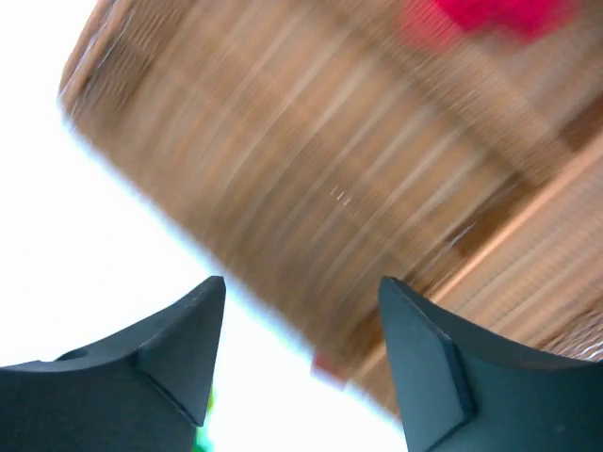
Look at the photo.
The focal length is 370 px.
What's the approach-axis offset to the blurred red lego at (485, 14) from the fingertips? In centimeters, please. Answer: That'd be 16.4 cm.
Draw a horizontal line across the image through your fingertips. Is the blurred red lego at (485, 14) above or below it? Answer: In the image, the blurred red lego at (485, 14) is above the fingertips.
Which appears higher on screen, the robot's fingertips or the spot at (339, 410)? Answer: The robot's fingertips are higher in the frame.
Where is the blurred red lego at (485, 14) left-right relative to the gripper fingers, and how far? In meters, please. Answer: About 0.113 m to the right.
